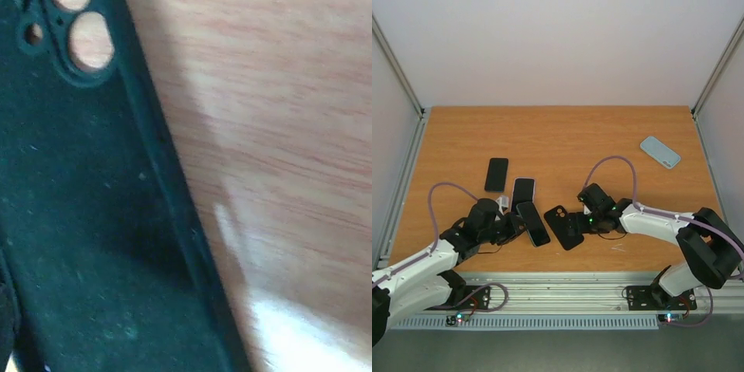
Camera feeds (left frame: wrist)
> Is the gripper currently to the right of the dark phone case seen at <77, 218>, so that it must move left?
Yes.
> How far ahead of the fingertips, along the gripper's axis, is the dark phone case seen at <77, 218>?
Roughly 3.2 cm.
